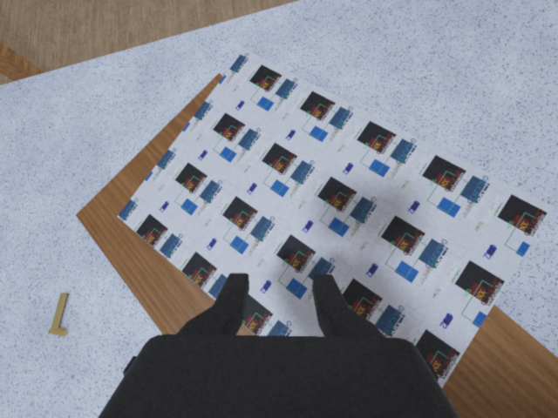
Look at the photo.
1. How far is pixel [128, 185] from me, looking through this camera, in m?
0.252 m
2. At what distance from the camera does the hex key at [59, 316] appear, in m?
0.234 m
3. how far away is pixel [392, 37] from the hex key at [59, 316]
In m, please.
0.402 m
